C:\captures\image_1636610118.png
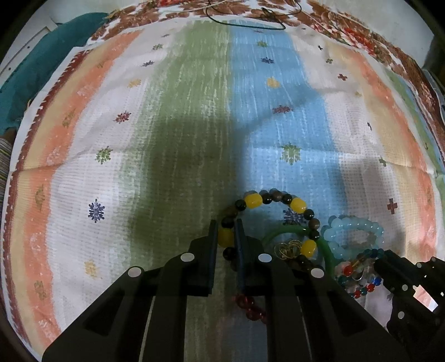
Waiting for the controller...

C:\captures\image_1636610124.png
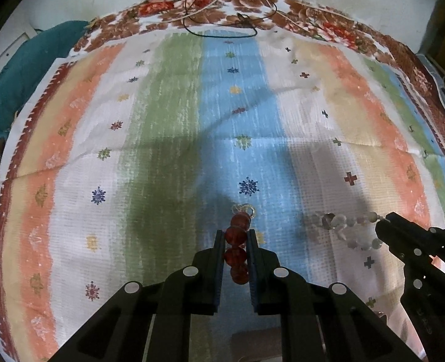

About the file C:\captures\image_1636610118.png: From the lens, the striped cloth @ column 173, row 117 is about 16.4 cm away.
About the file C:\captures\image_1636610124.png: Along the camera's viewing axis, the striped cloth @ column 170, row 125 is 24.6 cm out.
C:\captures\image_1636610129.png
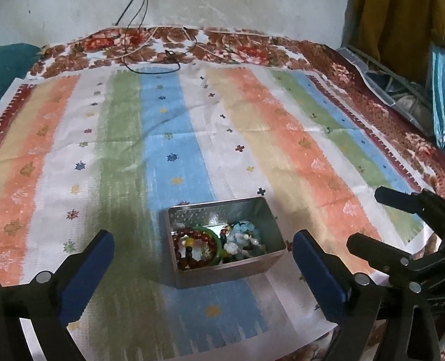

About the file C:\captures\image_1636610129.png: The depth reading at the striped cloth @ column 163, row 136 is 45.0 cm.
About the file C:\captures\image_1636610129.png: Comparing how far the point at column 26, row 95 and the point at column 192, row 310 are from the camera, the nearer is the point at column 192, row 310.
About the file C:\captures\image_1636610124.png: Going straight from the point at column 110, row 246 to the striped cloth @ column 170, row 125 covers 16.9 cm.
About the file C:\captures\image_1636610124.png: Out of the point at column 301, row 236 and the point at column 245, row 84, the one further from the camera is the point at column 245, row 84.
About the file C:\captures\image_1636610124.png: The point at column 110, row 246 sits 17.4 cm from the camera.
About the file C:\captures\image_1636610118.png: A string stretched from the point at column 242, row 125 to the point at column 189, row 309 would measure 17.2 cm.
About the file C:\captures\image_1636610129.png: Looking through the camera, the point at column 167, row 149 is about 43.0 cm away.
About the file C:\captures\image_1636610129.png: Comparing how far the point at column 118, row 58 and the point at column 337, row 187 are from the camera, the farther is the point at column 118, row 58.
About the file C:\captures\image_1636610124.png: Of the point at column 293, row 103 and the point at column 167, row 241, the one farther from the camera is the point at column 293, row 103.
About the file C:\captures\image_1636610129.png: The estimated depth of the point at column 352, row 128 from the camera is 65.6 cm.
